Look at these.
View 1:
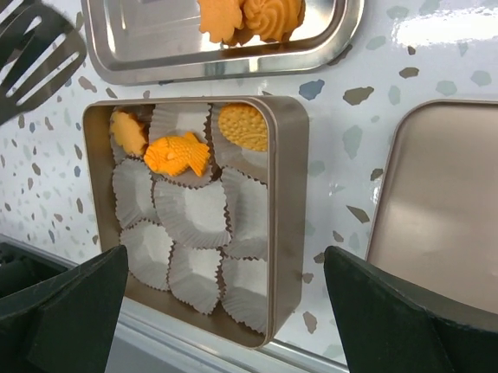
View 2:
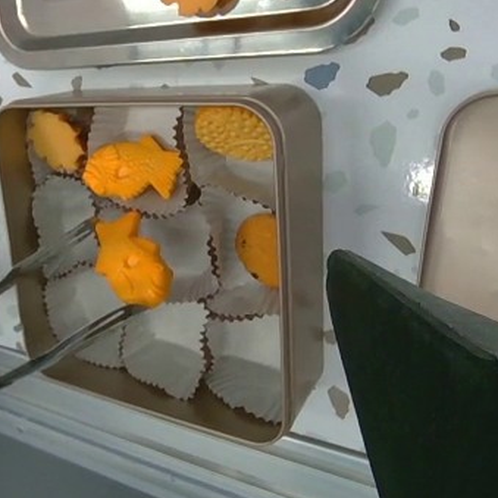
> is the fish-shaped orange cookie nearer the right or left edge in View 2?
left
